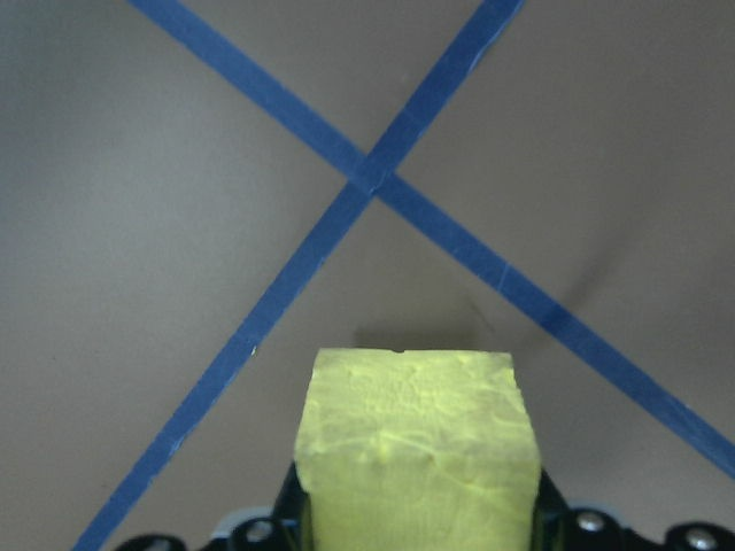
Q1. Which sits further from the lens, point (179,305) or the block at (416,441)?
A. the block at (416,441) B. point (179,305)
A1. B

Q2. Quick one: depth of point (216,199)?
A. 18 centimetres B. 9 centimetres
A2. A

Q3. Guess how far point (513,338) is from the lens.
A. 9 centimetres B. 18 centimetres C. 5 centimetres
A3. B

